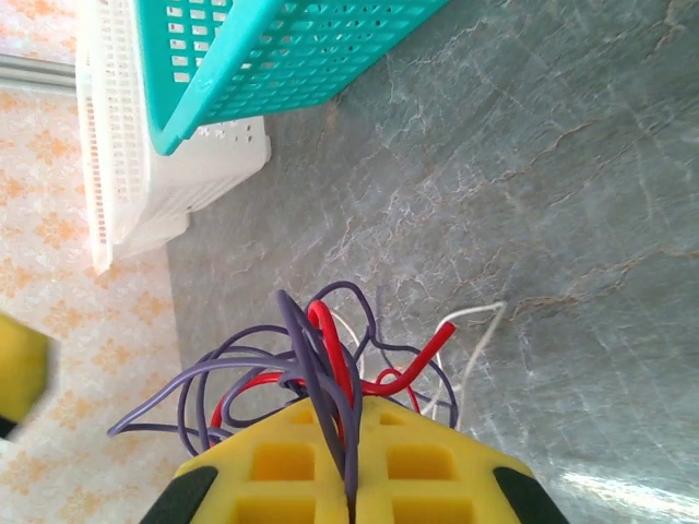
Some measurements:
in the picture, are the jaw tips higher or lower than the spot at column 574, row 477 higher
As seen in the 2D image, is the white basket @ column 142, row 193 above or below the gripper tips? above
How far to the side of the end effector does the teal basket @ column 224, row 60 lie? left by 45 mm
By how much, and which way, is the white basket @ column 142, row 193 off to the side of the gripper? left by 143 mm
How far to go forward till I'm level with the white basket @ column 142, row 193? about 207 mm
